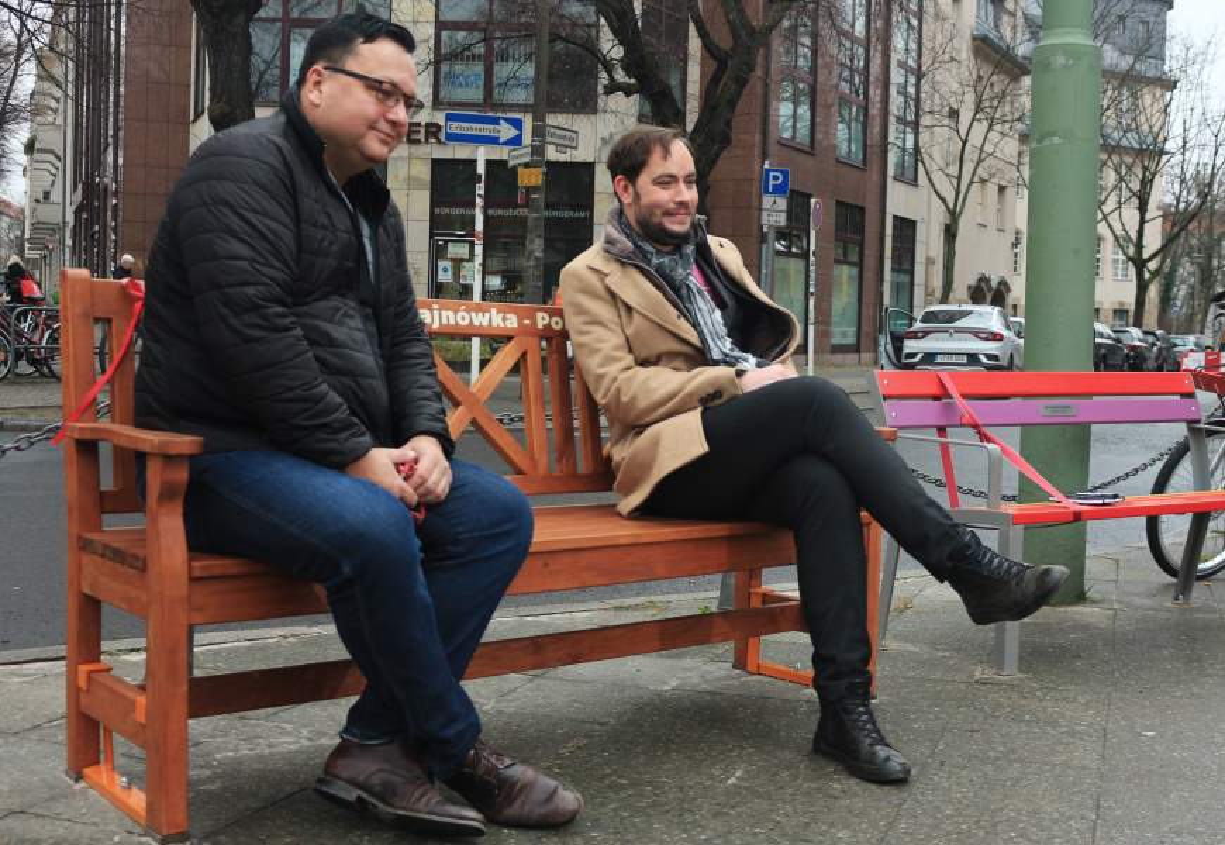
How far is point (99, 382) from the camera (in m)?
3.54
